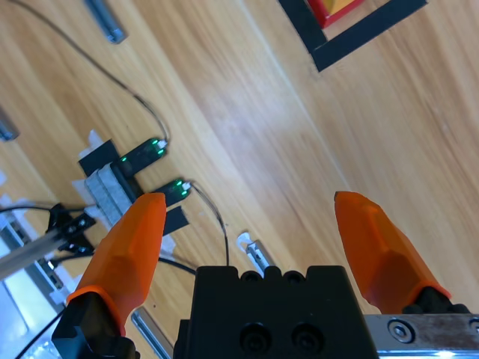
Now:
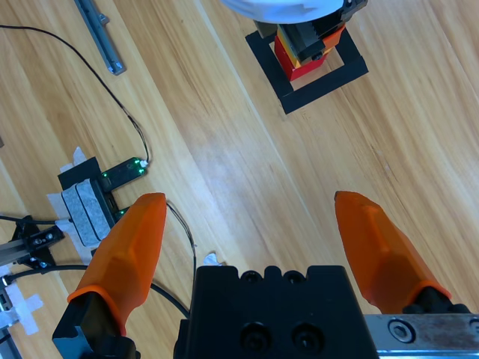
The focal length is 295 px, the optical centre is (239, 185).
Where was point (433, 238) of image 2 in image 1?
out of view
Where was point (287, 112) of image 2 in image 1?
[320, 69]
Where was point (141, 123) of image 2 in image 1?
[152, 99]
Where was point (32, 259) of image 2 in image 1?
[71, 246]
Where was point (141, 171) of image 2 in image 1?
[160, 152]
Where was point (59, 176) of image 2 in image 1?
[80, 161]
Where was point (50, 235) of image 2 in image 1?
[82, 222]
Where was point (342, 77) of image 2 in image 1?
[390, 15]
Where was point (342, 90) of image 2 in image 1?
[390, 33]
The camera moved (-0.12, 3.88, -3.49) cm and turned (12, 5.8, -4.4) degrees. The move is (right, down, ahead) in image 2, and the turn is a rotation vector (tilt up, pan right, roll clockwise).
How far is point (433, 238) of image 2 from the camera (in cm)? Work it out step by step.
In image 1: out of view, so can't triangulate
Estimated depth ≈ 32.5 cm
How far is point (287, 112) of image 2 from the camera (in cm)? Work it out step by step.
In image 1: (320, 69)
Lens distortion: small
Corrected for the turn = (320, 69) rotated by (-12, -5.8, 4.4) degrees = (291, 142)
Shift in y = 142 - 112 = 30 px
Pixels from centre = 142 - 185 = -43 px
Depth = (focal length · move down - pixels from centre · move ahead) / shift = (295 · 3.88 - (-43) · (-3.49)) / 30 = (1144.6 - 150.07) / 30 = 994.53 / 30 = 33.2 cm
